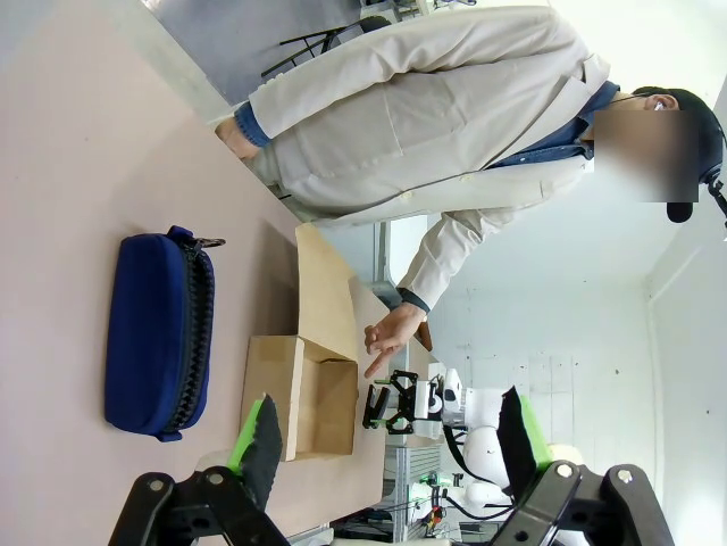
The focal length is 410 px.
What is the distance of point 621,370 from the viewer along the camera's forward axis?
2.82 meters

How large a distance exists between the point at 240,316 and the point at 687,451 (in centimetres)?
308.3

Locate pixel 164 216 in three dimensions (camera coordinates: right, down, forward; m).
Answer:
(-0.248, -0.077, 0.467)

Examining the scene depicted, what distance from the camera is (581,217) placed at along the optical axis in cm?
233.4

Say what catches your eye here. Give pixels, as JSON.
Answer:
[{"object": "box", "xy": [304, 386]}]

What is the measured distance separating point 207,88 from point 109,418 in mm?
1727

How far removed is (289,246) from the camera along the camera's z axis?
0.75m

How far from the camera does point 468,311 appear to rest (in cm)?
345.2

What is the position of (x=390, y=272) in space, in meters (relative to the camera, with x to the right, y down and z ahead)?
(0.086, -0.022, 1.349)

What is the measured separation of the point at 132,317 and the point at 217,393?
0.659 feet

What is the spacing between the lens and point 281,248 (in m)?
0.73

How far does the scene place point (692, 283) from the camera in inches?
82.48

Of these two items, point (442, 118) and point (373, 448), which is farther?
point (373, 448)

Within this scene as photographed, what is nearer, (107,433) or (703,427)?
(107,433)

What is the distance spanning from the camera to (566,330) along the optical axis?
310.4 centimetres

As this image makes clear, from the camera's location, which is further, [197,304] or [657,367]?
[657,367]

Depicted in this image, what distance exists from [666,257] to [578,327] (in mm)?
940

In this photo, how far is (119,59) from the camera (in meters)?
0.39
